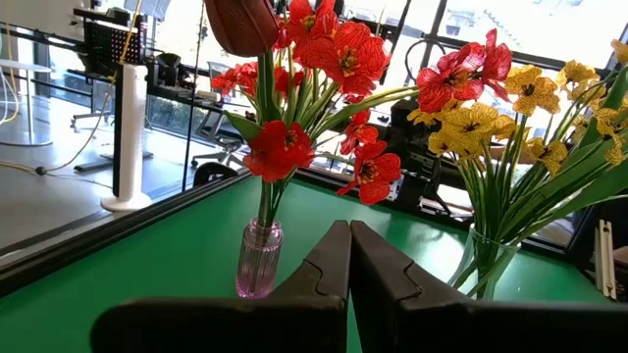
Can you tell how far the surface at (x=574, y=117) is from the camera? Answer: Approximately 25.6 cm
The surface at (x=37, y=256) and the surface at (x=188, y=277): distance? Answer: Approximately 14.7 cm
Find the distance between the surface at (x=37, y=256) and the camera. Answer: Approximately 31.8 cm
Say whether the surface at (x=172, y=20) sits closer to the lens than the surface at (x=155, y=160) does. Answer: Yes
